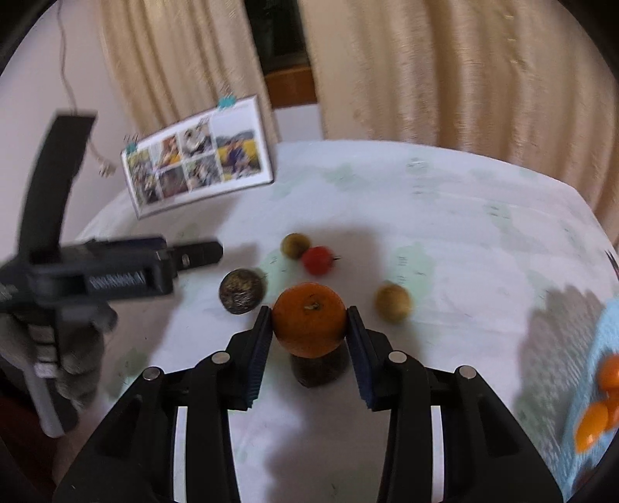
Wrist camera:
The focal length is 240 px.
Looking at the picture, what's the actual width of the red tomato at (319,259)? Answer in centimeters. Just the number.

2.5

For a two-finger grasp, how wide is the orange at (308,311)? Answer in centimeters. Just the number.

3.5

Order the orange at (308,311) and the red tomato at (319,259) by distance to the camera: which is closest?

orange

